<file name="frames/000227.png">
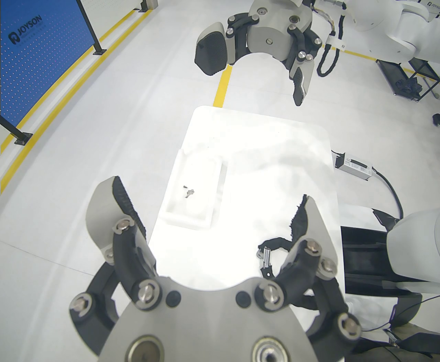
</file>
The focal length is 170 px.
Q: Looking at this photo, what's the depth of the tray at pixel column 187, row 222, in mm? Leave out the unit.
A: 491
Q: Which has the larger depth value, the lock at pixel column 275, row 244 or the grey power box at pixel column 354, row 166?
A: grey power box
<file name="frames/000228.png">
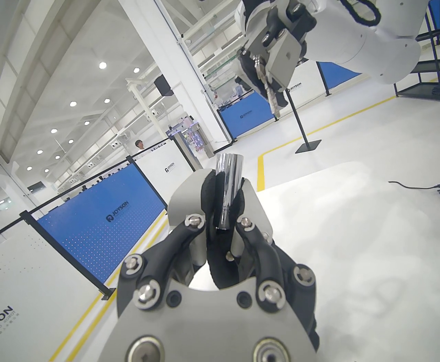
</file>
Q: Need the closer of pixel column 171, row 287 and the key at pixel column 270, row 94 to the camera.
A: pixel column 171, row 287
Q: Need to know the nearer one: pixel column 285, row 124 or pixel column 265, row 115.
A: pixel column 285, row 124
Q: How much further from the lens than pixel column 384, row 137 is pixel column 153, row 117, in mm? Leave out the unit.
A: 3738
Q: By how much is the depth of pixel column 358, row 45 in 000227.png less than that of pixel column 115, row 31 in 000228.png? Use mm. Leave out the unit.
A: 1706
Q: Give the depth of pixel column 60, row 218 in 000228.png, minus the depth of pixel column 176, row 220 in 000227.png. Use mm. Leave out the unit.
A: 1188
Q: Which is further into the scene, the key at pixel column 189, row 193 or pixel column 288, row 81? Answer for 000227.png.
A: pixel column 288, row 81
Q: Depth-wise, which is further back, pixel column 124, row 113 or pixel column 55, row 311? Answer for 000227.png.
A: pixel column 124, row 113
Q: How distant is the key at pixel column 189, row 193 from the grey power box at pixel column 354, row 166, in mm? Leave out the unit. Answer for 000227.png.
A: 1467
